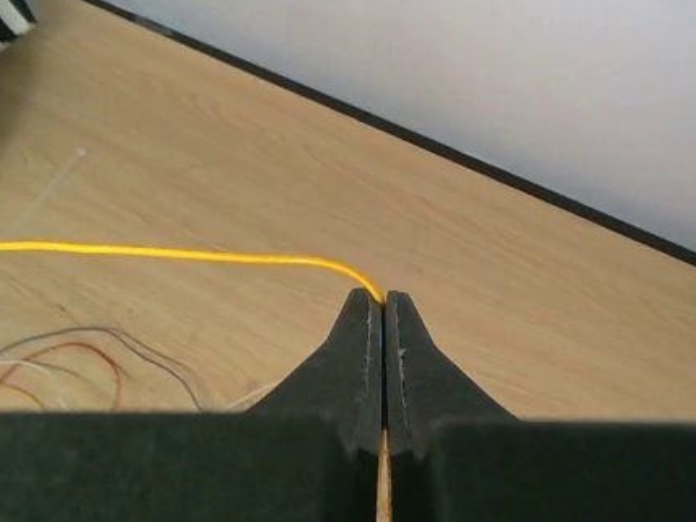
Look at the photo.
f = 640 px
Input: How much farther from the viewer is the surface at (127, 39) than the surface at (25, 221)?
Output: 15.3 cm
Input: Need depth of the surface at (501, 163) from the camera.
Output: 78.5 cm
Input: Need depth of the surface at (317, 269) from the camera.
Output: 65.5 cm
